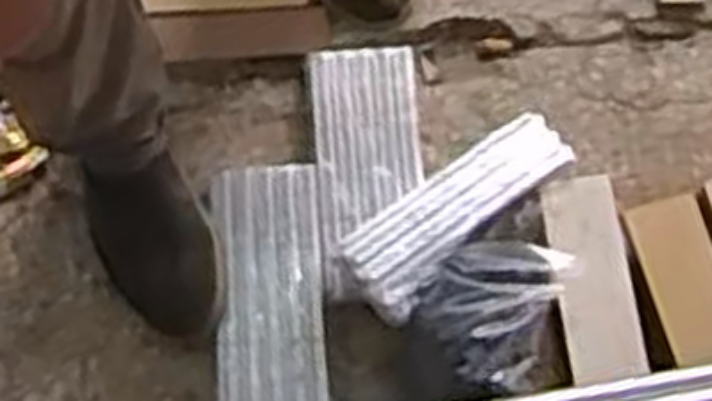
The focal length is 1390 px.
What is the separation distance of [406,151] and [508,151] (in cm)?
8.7

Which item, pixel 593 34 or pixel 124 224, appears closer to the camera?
pixel 124 224

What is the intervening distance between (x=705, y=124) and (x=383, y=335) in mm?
348

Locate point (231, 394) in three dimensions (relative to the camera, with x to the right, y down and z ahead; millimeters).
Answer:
(-104, 163, 1152)

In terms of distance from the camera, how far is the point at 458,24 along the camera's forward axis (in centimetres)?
130.8

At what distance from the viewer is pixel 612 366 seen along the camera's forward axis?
1.148m

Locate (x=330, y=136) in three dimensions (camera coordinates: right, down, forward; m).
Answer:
(-0.023, -0.056, 1.227)

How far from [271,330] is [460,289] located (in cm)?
16.3

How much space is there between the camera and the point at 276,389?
1151 millimetres

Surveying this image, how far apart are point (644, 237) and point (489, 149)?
15.4 centimetres

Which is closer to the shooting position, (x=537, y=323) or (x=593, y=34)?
(x=537, y=323)

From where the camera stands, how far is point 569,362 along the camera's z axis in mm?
1154

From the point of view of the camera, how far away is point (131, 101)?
111.2 cm

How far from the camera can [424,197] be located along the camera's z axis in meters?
1.177

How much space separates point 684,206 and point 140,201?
1.546 feet

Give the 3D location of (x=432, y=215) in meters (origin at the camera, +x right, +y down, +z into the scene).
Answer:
(0.064, 0.013, 1.172)

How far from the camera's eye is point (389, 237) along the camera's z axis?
3.837 ft

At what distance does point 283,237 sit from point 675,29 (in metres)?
0.413

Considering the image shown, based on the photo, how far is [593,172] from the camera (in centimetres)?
124.4

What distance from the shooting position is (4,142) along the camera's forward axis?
4.050 ft
